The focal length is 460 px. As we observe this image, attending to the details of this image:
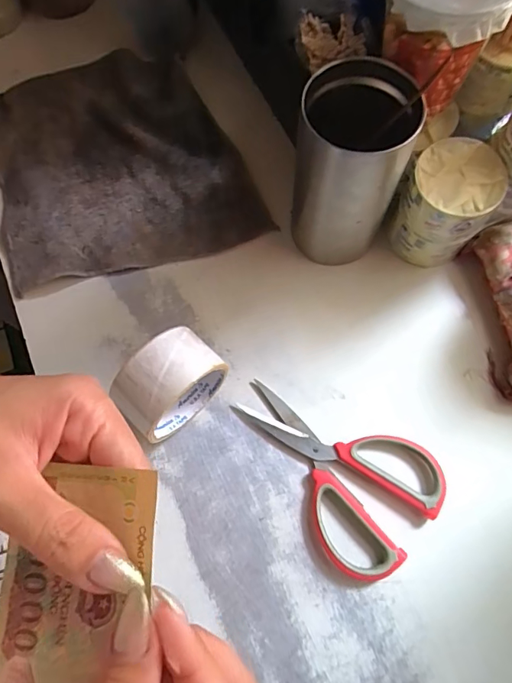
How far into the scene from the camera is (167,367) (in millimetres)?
341

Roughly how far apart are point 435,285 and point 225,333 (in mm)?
210

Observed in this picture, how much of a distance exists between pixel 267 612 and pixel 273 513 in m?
0.074

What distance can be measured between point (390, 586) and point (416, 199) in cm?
31.7

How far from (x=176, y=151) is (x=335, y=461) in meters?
0.356

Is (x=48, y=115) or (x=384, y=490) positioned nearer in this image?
(x=384, y=490)

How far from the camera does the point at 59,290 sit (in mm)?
457

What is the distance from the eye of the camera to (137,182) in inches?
19.35

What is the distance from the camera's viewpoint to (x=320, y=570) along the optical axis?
37.6 centimetres

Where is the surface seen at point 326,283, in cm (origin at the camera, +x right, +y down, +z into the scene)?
(7.0, -5.7, 45.7)

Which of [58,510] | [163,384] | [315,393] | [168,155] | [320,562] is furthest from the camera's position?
[168,155]

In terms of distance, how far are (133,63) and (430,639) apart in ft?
2.086

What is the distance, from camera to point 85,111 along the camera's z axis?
1.666 ft

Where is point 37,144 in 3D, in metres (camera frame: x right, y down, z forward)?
(-0.233, -0.210, 0.495)

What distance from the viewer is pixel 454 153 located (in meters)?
0.387

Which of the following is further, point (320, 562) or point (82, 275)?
point (82, 275)

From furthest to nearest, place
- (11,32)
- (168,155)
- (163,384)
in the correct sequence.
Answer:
1. (11,32)
2. (168,155)
3. (163,384)

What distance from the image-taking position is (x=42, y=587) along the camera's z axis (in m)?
0.169

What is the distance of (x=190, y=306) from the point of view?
0.449 metres

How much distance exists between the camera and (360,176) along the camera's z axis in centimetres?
33.3

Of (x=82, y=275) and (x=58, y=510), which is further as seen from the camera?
(x=82, y=275)

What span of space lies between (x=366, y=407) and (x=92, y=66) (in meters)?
0.485

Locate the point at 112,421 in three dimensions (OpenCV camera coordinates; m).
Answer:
(-0.056, 0.031, 0.180)
